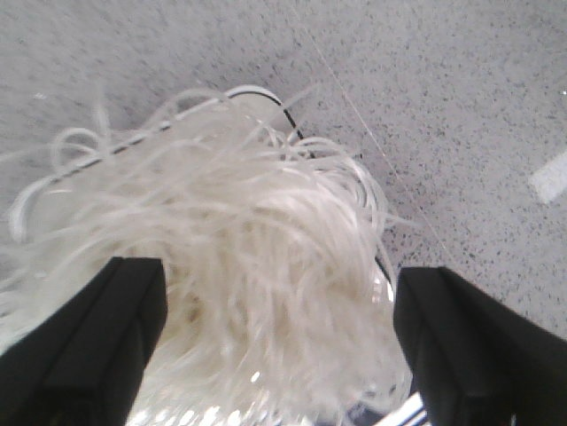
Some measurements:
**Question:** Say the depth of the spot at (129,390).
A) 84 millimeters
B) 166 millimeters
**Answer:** A

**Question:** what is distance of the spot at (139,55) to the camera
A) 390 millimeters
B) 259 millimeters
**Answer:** B

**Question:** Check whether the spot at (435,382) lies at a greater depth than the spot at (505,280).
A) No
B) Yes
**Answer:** A

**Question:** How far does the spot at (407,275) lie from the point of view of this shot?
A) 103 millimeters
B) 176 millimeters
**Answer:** A

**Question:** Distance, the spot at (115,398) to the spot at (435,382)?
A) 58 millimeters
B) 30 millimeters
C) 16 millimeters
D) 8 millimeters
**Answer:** A

